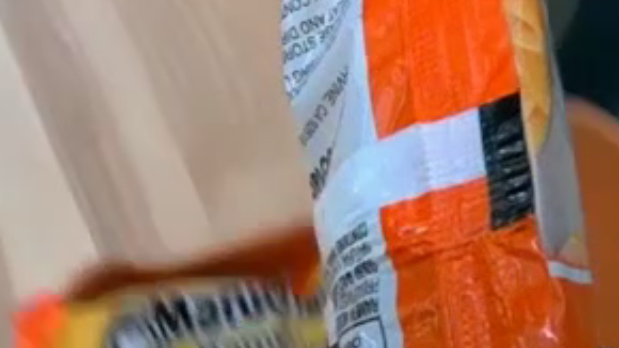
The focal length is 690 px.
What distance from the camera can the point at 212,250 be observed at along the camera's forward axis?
302 mm

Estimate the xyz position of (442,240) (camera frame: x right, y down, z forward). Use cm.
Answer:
(1.4, 0.7, 7.3)

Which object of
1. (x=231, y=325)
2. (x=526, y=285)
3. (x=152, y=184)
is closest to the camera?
(x=526, y=285)

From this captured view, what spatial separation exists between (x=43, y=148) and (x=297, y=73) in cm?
24.2

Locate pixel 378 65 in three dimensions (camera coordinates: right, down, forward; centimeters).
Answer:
(0.8, -1.3, 8.3)

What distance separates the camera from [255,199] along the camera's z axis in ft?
1.013

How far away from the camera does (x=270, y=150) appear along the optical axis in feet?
1.031

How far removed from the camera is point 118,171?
31.0cm

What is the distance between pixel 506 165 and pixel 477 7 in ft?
0.061

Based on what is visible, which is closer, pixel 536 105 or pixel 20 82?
pixel 536 105

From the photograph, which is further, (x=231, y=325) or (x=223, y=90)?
(x=223, y=90)

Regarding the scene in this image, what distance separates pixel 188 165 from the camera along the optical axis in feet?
1.023

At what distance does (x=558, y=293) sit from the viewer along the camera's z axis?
6.6 centimetres

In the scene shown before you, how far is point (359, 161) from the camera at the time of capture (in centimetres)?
8.3

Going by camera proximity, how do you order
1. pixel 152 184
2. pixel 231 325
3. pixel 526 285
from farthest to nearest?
pixel 152 184 > pixel 231 325 > pixel 526 285

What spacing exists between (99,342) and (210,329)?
33mm

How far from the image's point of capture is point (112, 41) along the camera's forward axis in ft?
1.066

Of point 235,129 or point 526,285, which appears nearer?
point 526,285

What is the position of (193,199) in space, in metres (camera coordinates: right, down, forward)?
(-0.049, 0.012, 0.308)

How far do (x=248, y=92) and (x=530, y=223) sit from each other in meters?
0.261

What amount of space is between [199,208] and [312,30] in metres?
0.221

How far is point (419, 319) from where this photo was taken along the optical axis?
72 millimetres

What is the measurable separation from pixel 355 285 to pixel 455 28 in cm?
3.1
